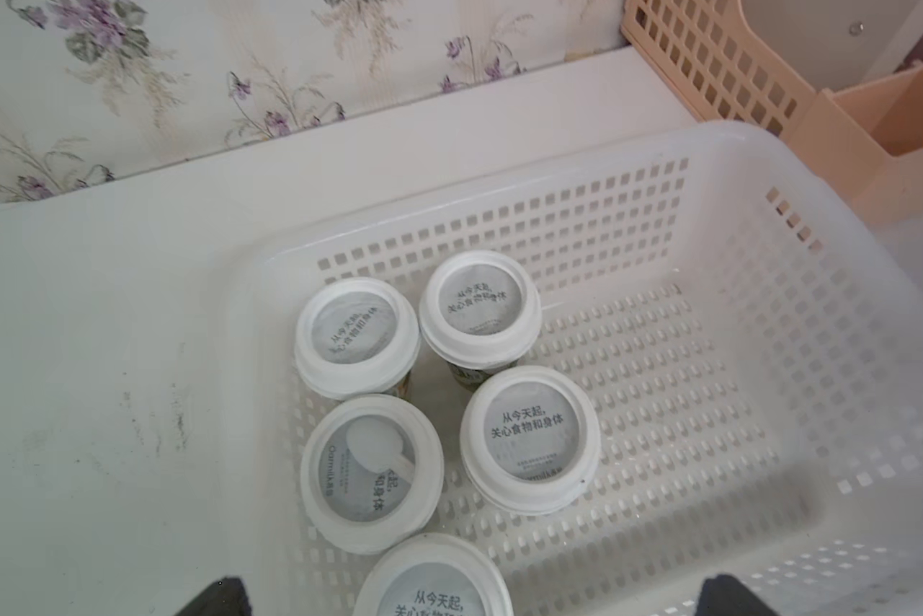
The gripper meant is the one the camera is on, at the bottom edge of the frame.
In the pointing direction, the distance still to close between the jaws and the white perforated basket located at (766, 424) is 19.9 centimeters.
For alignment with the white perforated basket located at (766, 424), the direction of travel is right.
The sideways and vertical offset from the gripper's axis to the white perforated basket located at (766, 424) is 19.5 centimeters right and 11.4 centimeters down.
